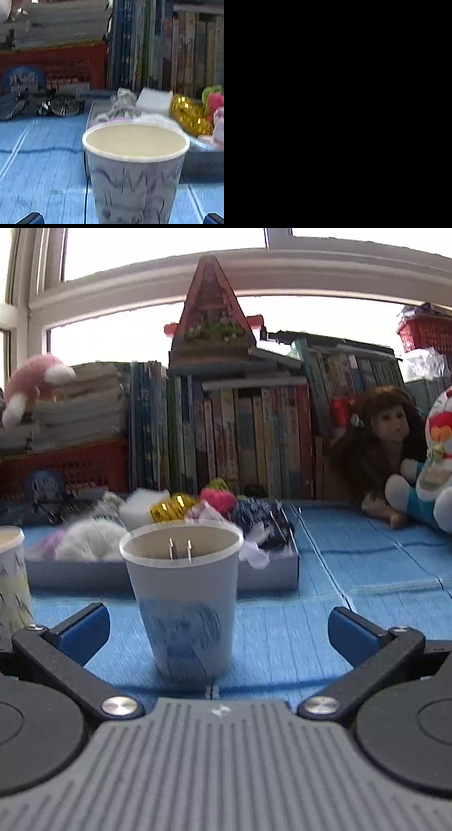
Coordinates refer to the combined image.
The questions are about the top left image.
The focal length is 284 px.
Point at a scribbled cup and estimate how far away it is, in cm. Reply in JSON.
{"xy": [135, 187], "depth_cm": 18.0}
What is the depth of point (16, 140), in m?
0.413
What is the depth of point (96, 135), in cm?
21.7
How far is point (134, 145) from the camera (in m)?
0.233
